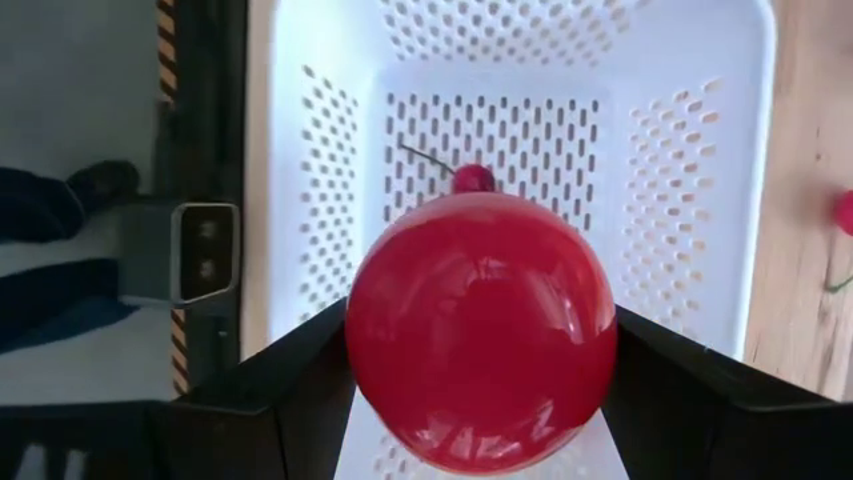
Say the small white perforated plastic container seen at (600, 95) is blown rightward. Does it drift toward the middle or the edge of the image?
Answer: the edge
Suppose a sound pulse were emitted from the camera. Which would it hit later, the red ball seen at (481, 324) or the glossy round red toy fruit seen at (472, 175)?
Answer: the glossy round red toy fruit
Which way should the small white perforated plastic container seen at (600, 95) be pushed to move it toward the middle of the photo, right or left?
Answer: left
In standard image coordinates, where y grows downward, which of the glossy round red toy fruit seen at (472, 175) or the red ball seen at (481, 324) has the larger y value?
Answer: the red ball
